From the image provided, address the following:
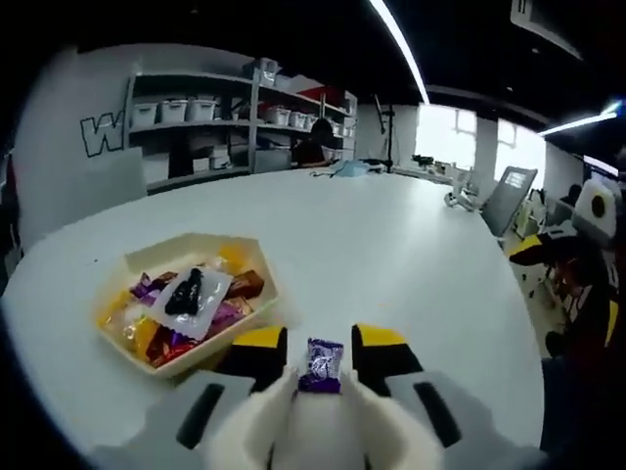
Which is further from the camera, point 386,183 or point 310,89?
point 310,89

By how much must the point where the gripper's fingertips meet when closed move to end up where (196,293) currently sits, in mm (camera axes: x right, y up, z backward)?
(-93, 5, -15)

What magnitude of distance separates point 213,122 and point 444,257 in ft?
7.295

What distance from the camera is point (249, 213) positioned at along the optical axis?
1.487 ft

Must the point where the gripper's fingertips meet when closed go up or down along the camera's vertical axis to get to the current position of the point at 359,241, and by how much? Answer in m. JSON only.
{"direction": "up", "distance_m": 0.042}

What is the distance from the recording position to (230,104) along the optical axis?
7.495 feet

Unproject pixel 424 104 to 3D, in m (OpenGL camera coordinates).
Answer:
(2.820, 3.426, -4.019)

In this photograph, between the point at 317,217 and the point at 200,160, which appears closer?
the point at 317,217

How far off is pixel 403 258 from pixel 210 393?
0.948ft

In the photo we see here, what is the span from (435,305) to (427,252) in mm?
137

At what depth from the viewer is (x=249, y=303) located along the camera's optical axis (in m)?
0.179

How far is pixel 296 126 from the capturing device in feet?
8.996

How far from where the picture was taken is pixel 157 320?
10.9 cm

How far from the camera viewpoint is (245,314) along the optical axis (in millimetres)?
145

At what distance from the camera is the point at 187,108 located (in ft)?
4.842

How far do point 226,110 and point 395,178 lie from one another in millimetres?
2478

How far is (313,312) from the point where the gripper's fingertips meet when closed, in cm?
6.2

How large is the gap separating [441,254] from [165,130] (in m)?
2.325

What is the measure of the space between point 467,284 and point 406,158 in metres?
5.507

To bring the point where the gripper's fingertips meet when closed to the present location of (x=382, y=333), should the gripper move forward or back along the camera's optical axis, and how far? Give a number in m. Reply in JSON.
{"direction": "back", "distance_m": 0.035}

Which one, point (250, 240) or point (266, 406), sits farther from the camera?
point (250, 240)

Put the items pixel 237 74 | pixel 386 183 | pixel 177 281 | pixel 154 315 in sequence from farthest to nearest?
pixel 237 74 → pixel 386 183 → pixel 177 281 → pixel 154 315

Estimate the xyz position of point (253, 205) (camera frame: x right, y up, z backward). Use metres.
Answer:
(-0.166, 0.081, -0.522)

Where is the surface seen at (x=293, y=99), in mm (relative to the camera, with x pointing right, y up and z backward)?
(-350, 2094, -2658)

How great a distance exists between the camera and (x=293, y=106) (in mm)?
3075

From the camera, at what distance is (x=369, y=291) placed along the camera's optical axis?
21.4 cm

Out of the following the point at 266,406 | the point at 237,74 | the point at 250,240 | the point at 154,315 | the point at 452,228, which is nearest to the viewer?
the point at 266,406
